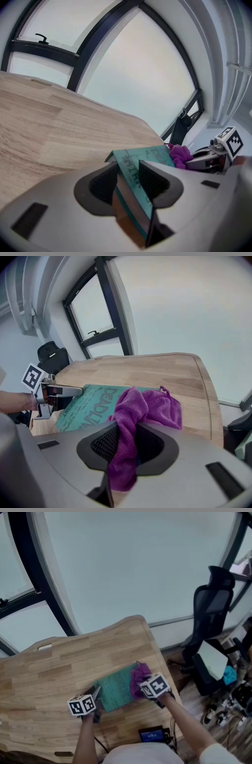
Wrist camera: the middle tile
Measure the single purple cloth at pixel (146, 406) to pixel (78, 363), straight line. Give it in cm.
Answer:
Approximately 91.2 cm
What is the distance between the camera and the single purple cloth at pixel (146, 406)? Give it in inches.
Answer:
Approximately 3.8 in
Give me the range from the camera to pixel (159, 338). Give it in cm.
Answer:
Approximately 61.3 cm
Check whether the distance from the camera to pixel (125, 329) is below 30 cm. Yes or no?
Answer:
No
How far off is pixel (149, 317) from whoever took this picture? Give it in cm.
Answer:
Approximately 52.3 cm
